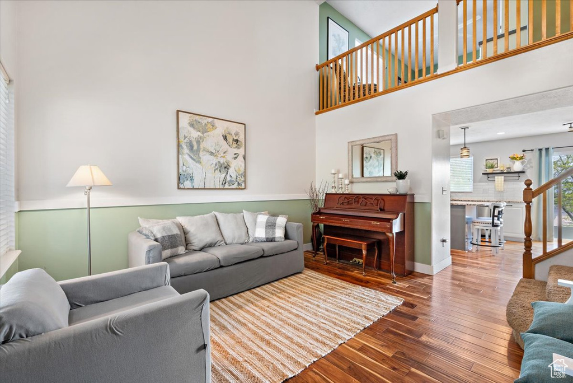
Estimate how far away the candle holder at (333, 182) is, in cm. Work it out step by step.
Edges: (334, 169), (334, 192)
Physical size ≈ 41.9 cm
Size in the image = 192 - 169 = 23 px
Focal length ≈ 250 px
Distance from the camera = focal length × physical size / size in the image = 250 × 41.9 / 23 = 455.4 cm
